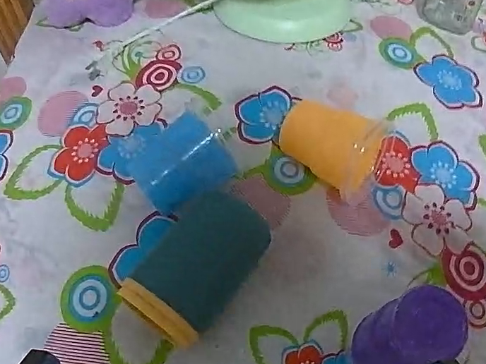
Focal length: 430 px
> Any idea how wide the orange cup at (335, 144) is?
about 59 mm
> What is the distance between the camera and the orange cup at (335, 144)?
about 329 mm
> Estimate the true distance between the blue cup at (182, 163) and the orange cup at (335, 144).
about 119 mm
